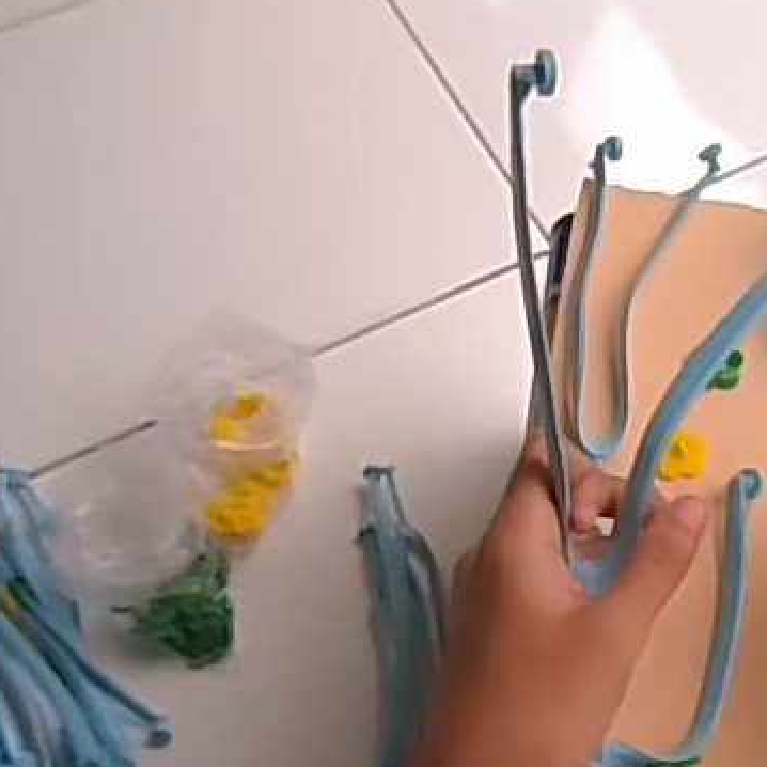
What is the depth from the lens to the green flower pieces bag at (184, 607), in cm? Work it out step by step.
Opposite edges: (129, 634), (230, 559)
Actual size across the view ≈ 7.2 cm
Size in the image = √((230 − 129)² + (634 − 559)²) = 126 px
Focal length ≈ 1230 px
Depth = focal length × actual size / size in the image = 1230 × 7.2 / 126 = 70.3 cm
